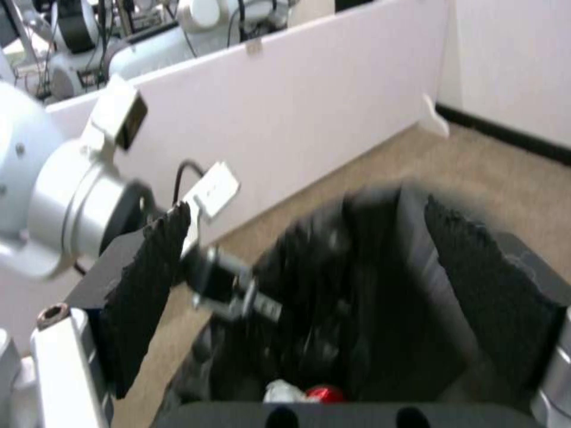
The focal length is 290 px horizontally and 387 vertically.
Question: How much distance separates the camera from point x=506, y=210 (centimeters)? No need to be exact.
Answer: 87

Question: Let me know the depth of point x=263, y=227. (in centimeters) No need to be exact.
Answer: 95

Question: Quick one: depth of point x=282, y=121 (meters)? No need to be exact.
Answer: 0.90

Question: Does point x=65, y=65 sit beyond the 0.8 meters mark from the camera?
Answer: Yep.

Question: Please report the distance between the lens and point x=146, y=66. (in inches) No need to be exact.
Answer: 39

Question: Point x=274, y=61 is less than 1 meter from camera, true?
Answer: Yep.

